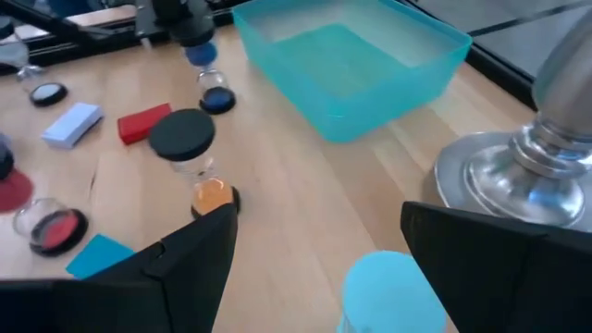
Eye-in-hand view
- Panning which way, left or right, would be a mistake if you want the teal-capped cylinder at (388, 289) centred in the shot?
- left
- The arm nudges the orange sand timer at (200, 162) directly toward the teal-capped cylinder at (388, 289). In which image direction does the orange sand timer at (200, 162) move, left or right?
- right
- Assuming the teal-capped cylinder at (388, 289) and the orange sand timer at (200, 162) were identical in real size, which would cover more pixels, the teal-capped cylinder at (388, 289) or the orange sand timer at (200, 162)?
- the teal-capped cylinder
- If a printer prints this photo starting from its top edge, which of the orange sand timer at (200, 162) or the teal-capped cylinder at (388, 289) gets printed first?
- the orange sand timer
- In a NumPy image array indexed as img[row, col] with row 0 at the top, is the row index of the orange sand timer at (200, 162) smaller than that of the teal-capped cylinder at (388, 289)?
- yes
- Assuming x increases rightward, does the orange sand timer at (200, 162) have a larger x-coordinate than the image's centre pixel?
- no
